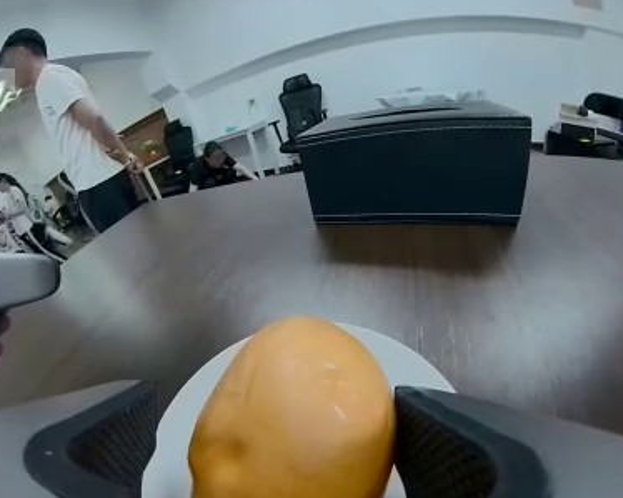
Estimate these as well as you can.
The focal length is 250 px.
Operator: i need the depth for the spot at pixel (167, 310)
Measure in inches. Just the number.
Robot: 8.4
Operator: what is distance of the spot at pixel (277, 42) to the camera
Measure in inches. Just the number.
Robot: 103.7
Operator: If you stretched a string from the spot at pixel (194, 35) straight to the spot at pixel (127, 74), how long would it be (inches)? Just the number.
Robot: 60.3
